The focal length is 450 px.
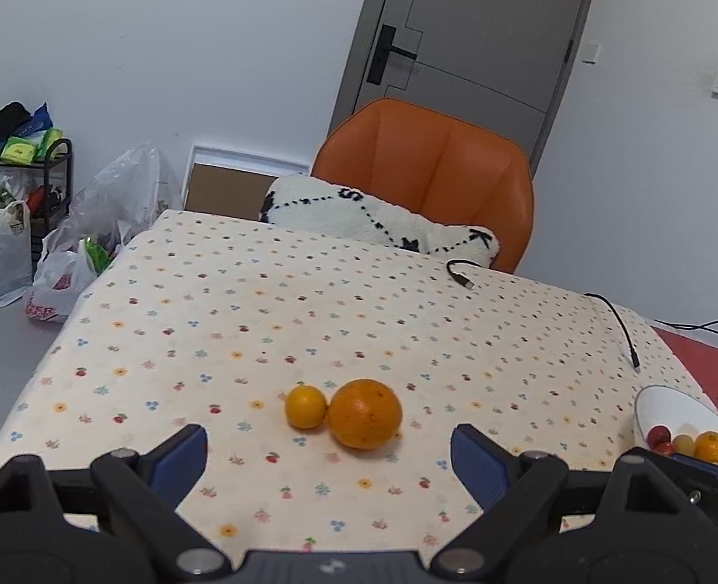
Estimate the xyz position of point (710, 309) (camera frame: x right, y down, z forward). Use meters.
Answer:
(0.924, 0.023, 0.897)

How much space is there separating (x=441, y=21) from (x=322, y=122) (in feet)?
2.03

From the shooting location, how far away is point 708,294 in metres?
0.91

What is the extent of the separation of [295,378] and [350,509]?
0.10 meters

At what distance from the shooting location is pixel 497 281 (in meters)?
0.56

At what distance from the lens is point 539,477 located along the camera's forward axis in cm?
8.5

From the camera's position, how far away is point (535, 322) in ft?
1.60

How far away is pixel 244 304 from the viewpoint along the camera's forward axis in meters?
0.35

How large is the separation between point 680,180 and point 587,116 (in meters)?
0.57

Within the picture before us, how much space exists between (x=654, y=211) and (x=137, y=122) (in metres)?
1.82

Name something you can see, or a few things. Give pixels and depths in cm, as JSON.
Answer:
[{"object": "white cushion", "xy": [371, 219], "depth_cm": 87.2}, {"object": "orange chair", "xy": [431, 163], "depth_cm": 96.3}, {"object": "spotted tablecloth", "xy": [275, 308], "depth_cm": 36.0}]

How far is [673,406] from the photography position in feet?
1.16

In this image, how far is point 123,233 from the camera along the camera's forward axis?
141.2 centimetres

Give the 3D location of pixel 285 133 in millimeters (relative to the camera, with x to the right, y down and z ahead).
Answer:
(-273, -610, 1617)

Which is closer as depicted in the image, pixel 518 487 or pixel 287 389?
pixel 518 487

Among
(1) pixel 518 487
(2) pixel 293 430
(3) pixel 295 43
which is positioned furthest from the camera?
(3) pixel 295 43

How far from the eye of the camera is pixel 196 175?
1.54 metres

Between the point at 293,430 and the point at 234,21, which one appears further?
the point at 234,21
